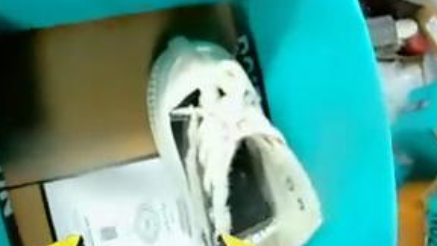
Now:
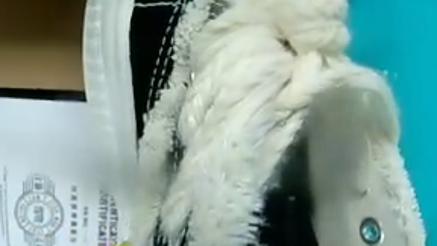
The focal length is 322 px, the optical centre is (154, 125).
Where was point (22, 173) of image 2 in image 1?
[133, 205]
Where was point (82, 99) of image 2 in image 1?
[157, 156]
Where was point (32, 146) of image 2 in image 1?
[136, 188]
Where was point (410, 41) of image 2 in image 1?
[308, 88]
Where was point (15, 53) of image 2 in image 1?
[113, 143]
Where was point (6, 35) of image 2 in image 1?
[104, 135]
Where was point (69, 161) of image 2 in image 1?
[156, 190]
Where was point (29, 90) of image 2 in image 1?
[126, 160]
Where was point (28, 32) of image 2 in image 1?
[115, 130]
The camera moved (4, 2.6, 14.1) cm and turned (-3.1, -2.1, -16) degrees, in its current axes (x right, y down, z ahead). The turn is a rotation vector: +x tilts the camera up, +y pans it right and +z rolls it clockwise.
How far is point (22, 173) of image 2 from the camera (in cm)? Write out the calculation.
Same point in image 1: (133, 205)
Lens distortion: too large to triangulate
Estimated depth ≈ 14.7 cm
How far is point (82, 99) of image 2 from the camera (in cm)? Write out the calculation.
Same point in image 1: (157, 156)
Lens distortion: small
Corrected for the turn = (157, 156) rotated by (3.1, 2.1, 16) degrees = (162, 140)
Parallax in x = 162 - 82 = 80 px
Pixels from centre = 162 - 154 = 8 px
Depth = (focal length * move right - pixels from centre * move ahead) / parallax = (322 * 4 - 8 * 14.1) / 80 = (1288 - 112.8) / 80 = 1175.2 / 80 = 14.7 cm
